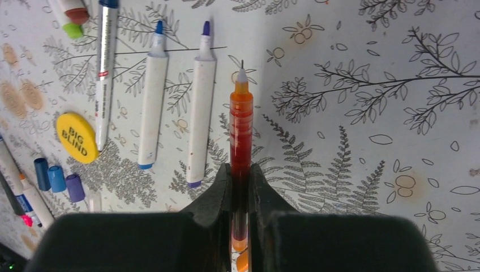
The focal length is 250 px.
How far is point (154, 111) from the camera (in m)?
0.17
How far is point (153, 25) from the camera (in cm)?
15.2
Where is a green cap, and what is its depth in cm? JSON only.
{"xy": [72, 28], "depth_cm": 17.0}
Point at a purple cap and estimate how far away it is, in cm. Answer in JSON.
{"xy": [74, 184], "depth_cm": 25.7}
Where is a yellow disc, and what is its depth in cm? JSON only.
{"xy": [75, 132], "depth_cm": 22.2}
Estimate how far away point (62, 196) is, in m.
0.30
